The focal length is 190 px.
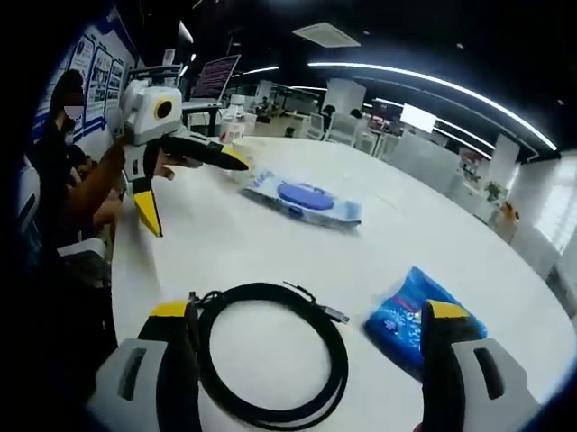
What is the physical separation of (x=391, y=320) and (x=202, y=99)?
3.311 feet

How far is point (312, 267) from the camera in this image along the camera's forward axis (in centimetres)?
22.7

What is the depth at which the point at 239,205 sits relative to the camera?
303 mm

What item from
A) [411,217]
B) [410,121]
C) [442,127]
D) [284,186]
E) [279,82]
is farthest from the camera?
[279,82]

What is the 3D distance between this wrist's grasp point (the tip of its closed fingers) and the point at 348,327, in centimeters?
7.0

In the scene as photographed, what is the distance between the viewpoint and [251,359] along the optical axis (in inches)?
4.75

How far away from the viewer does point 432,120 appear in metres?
2.516

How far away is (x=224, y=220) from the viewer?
262 mm

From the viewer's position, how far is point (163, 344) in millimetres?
102

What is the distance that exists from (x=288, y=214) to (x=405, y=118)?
3.528m

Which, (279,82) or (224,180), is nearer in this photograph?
(224,180)

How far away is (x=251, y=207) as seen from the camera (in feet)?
1.011

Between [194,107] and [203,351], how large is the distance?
2.527ft

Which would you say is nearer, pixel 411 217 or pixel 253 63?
pixel 411 217

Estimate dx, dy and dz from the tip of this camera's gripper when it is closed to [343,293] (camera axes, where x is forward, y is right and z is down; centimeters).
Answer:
(7.5, 2.9, 2.6)

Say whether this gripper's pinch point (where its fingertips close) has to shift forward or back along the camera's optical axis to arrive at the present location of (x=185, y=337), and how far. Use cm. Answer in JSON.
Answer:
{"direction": "back", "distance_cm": 6.7}

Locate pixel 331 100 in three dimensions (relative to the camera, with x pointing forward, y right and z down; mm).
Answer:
(4393, 657, -3234)

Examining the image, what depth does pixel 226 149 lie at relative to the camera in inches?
8.73

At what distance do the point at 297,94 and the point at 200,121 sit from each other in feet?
12.615

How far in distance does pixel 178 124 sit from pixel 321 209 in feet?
0.869

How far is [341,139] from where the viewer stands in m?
2.967

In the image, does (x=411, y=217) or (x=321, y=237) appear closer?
(x=321, y=237)

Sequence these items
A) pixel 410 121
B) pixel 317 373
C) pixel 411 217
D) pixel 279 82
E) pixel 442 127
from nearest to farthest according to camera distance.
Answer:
pixel 317 373 → pixel 411 217 → pixel 410 121 → pixel 442 127 → pixel 279 82

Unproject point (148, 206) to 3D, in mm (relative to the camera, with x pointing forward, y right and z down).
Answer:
(133, -147, -14)

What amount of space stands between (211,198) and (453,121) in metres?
5.452

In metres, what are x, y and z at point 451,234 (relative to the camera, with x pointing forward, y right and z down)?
(0.419, 0.395, 0.037)

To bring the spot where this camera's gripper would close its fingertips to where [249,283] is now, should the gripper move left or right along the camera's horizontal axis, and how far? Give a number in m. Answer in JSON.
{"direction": "left", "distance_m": 0.066}
